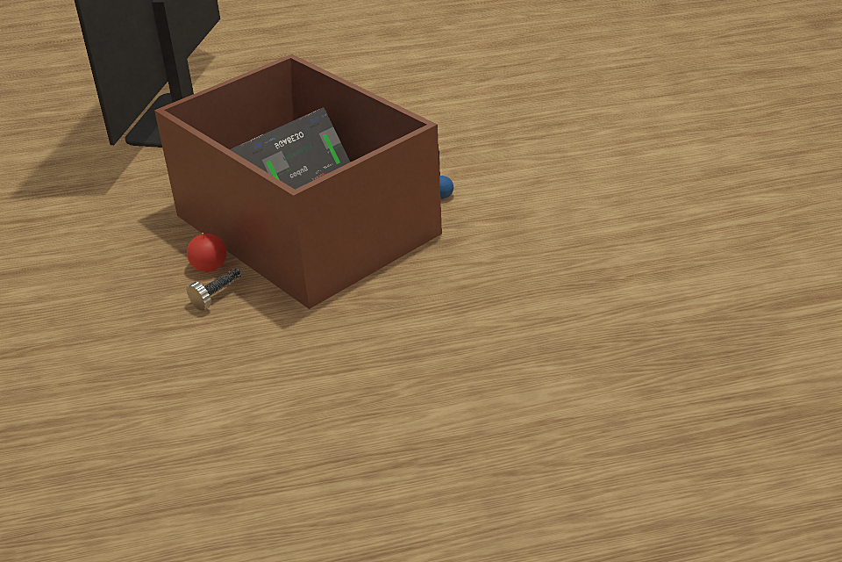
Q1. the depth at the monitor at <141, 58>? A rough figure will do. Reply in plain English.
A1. Looking through the camera, the monitor at <141, 58> is about 2.1 m away.

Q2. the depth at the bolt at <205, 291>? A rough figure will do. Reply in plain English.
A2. Looking through the camera, the bolt at <205, 291> is about 1.8 m away.

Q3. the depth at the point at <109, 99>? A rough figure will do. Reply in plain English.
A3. Looking through the camera, the point at <109, 99> is about 2.0 m away.

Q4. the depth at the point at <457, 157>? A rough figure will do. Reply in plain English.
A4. Looking through the camera, the point at <457, 157> is about 2.1 m away.

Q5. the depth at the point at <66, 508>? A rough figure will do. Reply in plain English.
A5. Looking through the camera, the point at <66, 508> is about 1.5 m away.

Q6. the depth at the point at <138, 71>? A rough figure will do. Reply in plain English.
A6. Looking through the camera, the point at <138, 71> is about 2.1 m away.

